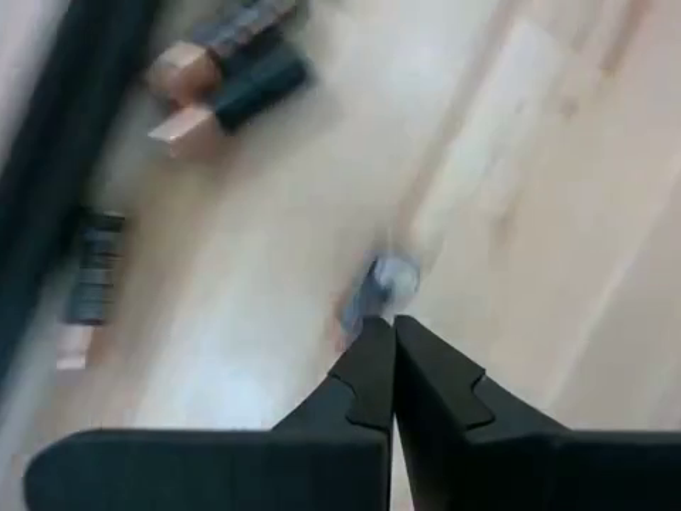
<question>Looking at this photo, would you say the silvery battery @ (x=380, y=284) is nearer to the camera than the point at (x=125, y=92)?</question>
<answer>no</answer>
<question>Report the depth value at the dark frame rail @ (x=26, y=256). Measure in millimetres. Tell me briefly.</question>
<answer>Approximately 129 mm.</answer>
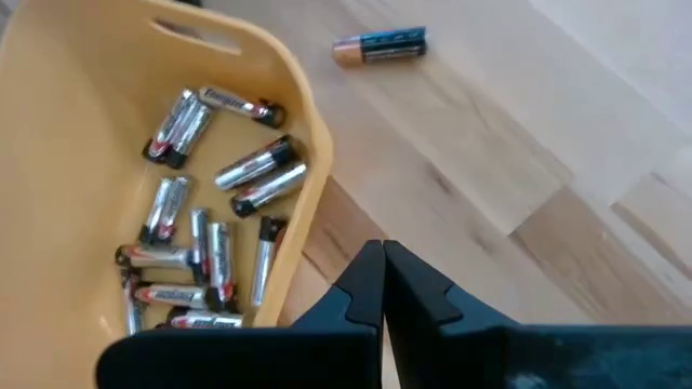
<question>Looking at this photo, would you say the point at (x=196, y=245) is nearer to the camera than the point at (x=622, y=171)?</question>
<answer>no</answer>
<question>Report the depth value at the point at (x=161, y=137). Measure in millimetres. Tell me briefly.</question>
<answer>Approximately 203 mm.</answer>
